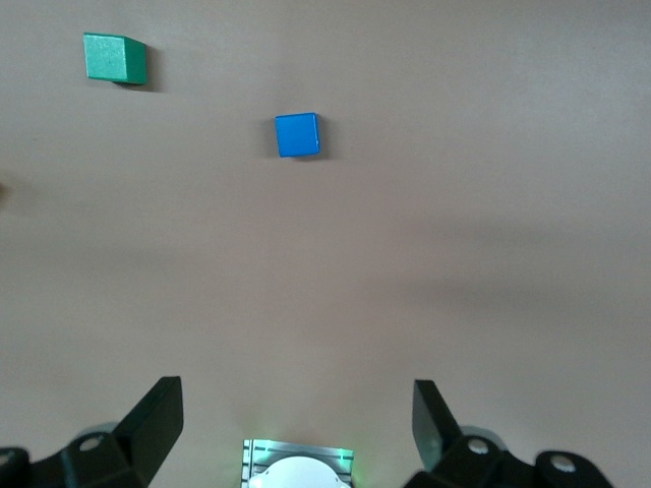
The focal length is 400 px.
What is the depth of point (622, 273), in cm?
57.7
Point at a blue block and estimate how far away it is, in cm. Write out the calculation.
Location: (297, 129)
Endpoints: (295, 114), (299, 156)
Apparent size = √((299 - 295)² + (156 - 114)²) = 42 px
Real size ≈ 4.9 cm
Depth = focal length · real size / apparent size = 400 · 4.9 / 42 = 46.7 cm
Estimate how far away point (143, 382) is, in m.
0.661
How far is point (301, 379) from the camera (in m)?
0.649
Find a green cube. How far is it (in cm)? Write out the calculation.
Location: (116, 58)
Endpoints: (112, 80), (117, 36)
Apparent size = √((117 - 112)² + (80 - 36)²) = 44 px
Real size ≈ 5.0 cm
Depth = focal length · real size / apparent size = 400 · 5.0 / 44 = 45.5 cm
